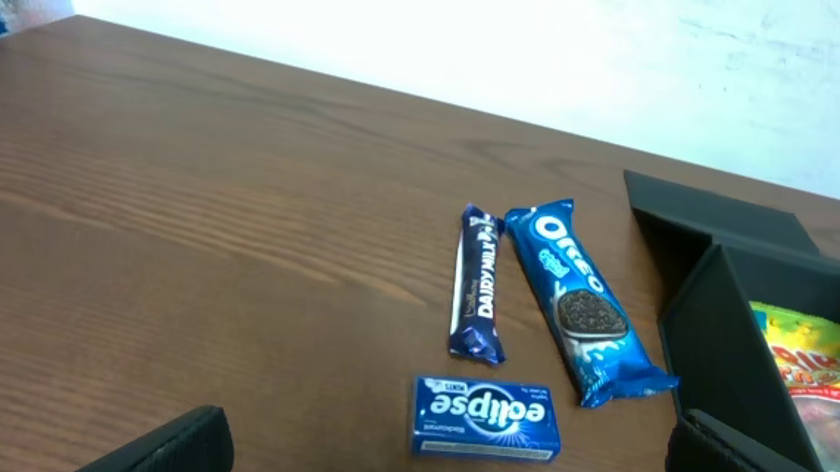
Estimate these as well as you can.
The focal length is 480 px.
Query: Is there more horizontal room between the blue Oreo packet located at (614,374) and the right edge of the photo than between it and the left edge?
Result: no
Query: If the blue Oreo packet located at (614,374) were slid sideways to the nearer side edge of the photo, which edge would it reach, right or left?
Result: right
